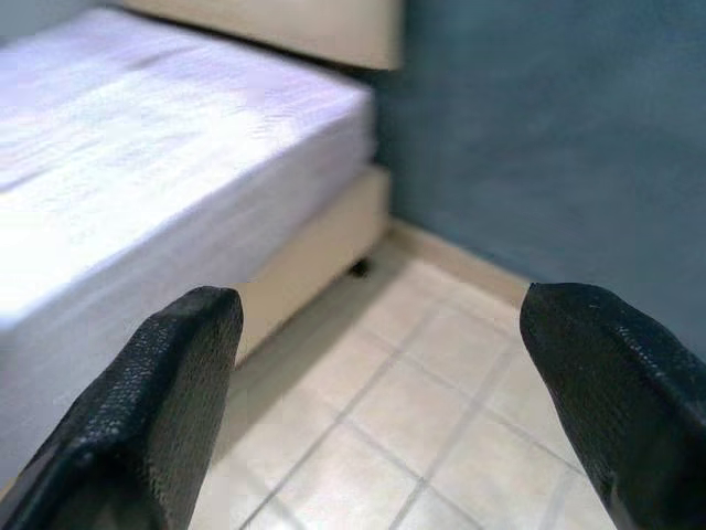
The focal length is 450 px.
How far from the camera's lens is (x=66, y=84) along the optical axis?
93.9cm

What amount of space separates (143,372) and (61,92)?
109.6 centimetres

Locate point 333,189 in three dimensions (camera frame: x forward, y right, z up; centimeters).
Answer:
(88.7, -4.5, 14.8)

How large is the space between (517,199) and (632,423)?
890mm

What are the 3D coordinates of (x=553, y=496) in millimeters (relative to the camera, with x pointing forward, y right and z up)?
(779, 346, -408)

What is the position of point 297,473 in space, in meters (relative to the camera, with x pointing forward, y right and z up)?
(0.829, -0.110, -0.389)

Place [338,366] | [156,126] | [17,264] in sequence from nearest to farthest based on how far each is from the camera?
1. [17,264]
2. [156,126]
3. [338,366]

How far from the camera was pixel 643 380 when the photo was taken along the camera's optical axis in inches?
2.53

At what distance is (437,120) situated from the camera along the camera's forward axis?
0.914m

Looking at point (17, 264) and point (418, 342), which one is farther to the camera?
point (418, 342)

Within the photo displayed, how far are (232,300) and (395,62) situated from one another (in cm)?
84.6

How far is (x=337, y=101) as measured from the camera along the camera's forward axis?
0.843 metres

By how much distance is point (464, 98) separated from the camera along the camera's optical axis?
2.799 feet

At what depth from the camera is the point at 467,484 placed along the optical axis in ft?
2.636

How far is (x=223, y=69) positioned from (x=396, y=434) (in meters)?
0.826

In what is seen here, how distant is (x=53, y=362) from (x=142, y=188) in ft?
0.888

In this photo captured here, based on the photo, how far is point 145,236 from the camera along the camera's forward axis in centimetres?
62.2

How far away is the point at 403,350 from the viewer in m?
0.990

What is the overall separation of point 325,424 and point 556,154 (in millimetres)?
673

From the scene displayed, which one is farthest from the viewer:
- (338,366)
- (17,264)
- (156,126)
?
(338,366)

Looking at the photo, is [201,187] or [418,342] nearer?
[201,187]

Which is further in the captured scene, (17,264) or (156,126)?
(156,126)

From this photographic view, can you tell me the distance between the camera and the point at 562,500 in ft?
2.539
